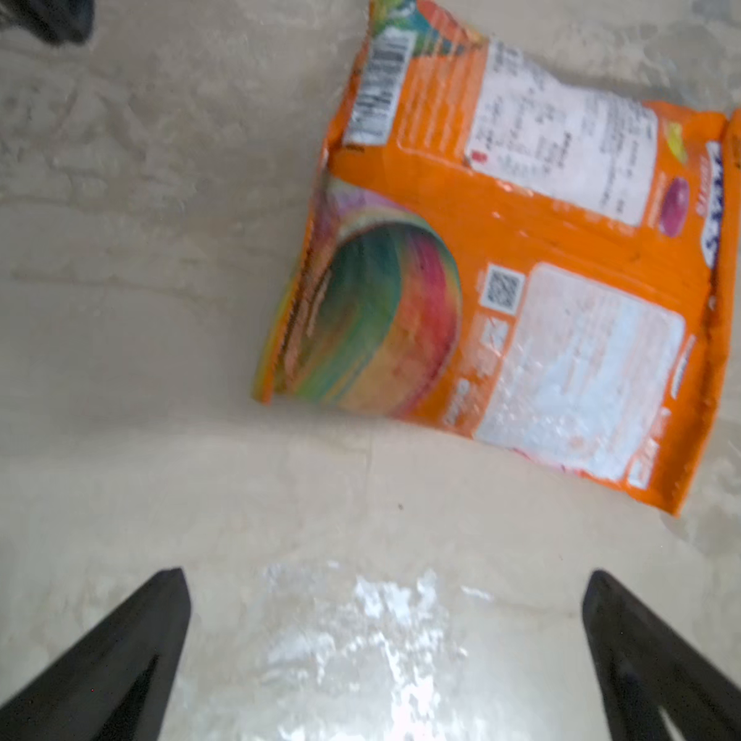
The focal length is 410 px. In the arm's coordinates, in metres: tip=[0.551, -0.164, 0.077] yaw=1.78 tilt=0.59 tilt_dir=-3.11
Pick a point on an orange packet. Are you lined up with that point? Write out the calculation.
Orange packet: pixel (510, 299)
Where the gripper would land: (360, 530)
Offset right in the image ≈ 0.043 m
Offset up in the image ≈ 0.071 m
Image right, in the arm's axes = (cos(yaw), sin(yaw)) = (cos(1.78), sin(1.78)) = (-0.208, 0.978)
Image up, in the arm's axes = (-sin(yaw), cos(yaw)) = (-0.978, -0.208)
Move = offset right × image right + offset up × image up = 0.043 × (-0.208, 0.978) + 0.071 × (-0.978, -0.208) = (-0.078, 0.027) m
Goal = tip + move = (0.551, -0.164) + (-0.078, 0.027) = (0.473, -0.137) m
Length of the move = √((-0.078)² + 0.027²) = 0.083 m
Lined up (within 0.02 m)? 0.083 ≥ 0.02, so no
